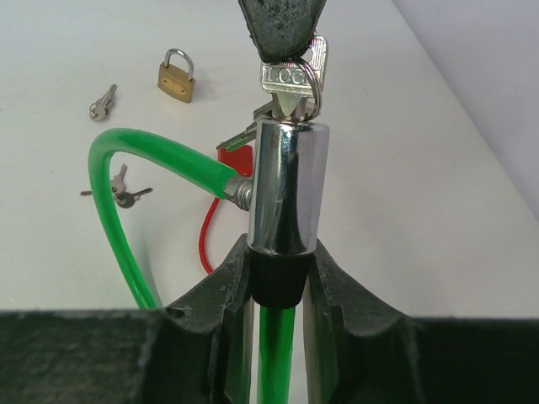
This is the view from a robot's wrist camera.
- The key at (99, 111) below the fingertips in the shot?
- no
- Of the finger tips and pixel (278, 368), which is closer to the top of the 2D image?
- the finger tips
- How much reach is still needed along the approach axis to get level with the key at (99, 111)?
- 202 millimetres
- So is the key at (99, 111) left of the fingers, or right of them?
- left
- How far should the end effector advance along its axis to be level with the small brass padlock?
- 245 millimetres
